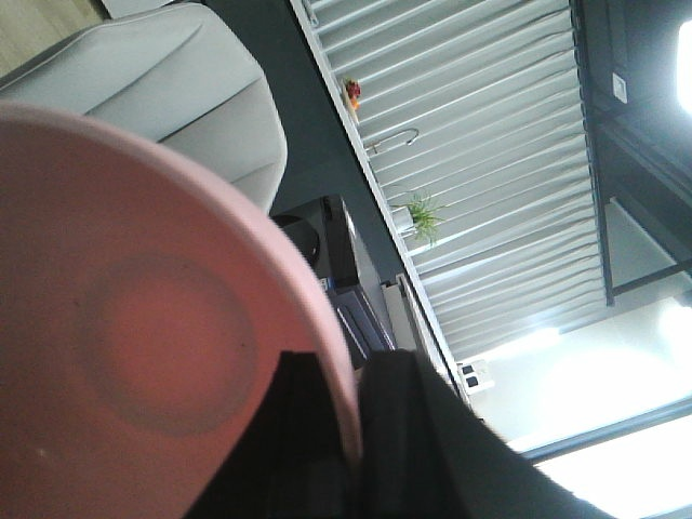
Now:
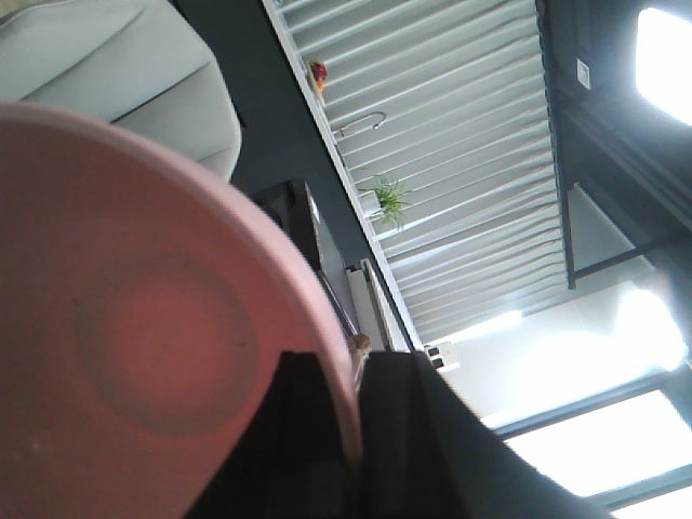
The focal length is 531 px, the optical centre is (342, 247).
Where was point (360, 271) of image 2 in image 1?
[396, 287]
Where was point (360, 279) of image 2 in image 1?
[396, 294]
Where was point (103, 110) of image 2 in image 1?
[156, 127]
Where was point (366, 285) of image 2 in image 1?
[401, 301]
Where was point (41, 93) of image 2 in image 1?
[101, 110]
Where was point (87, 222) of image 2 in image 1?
moved
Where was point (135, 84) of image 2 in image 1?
[188, 101]
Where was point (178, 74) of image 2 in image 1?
[229, 90]
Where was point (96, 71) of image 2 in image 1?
[152, 89]
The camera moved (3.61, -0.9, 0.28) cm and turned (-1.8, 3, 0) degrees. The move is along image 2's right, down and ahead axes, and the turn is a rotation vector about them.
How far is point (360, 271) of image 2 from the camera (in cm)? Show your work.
Same point in image 1: (396, 287)
Lens distortion: small
Without the rotation = (396, 287) rotated by (1.8, -3, 0) degrees = (368, 270)
Disparity in x = 368 − 360 = 8 px, too small to triangulate
Depth by eye ≈ 255.2 cm
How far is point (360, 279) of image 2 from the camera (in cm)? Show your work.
Same point in image 1: (396, 294)
Lens distortion: small
Without the rotation = (396, 294) rotated by (1.8, -3, 0) degrees = (368, 277)
Disparity in x = 368 − 360 = 8 px, too small to triangulate
Depth by eye ≈ 251.3 cm
